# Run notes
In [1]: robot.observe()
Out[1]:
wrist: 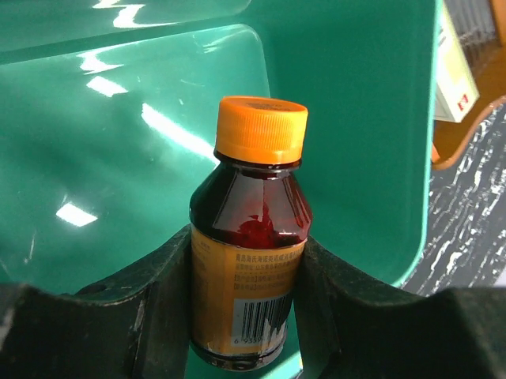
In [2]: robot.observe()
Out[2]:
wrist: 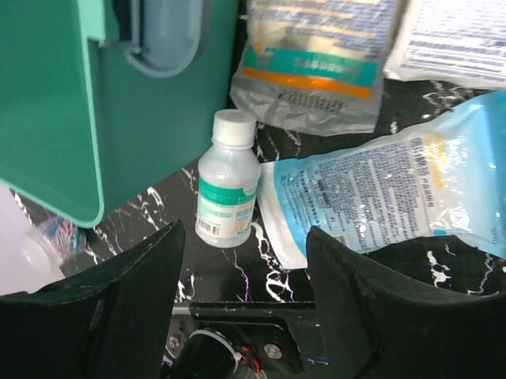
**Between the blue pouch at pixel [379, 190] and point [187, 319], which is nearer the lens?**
the blue pouch at pixel [379, 190]

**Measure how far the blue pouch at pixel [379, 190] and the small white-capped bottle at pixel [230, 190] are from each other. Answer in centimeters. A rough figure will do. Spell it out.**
ten centimetres

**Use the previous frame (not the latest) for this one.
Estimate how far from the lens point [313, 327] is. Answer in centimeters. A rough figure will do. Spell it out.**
nine centimetres

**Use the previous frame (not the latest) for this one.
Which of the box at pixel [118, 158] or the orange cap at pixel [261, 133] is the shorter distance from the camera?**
the orange cap

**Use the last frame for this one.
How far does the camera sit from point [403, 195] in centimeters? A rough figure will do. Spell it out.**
nineteen centimetres

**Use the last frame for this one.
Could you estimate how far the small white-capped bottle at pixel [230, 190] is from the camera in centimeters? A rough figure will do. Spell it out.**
twenty-two centimetres

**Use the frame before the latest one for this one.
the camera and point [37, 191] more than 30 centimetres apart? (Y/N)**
N

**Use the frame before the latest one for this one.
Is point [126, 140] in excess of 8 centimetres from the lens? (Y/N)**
Y

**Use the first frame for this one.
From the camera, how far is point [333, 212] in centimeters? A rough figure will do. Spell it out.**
twenty-two centimetres

